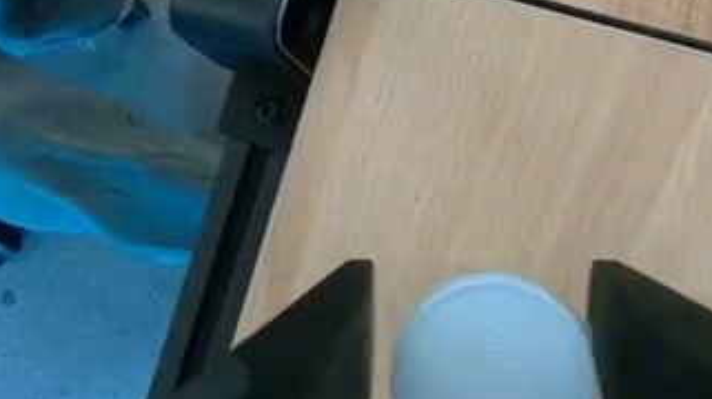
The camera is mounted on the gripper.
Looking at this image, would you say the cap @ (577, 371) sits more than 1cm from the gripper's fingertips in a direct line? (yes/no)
Yes
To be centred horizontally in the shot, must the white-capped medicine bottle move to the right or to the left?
left
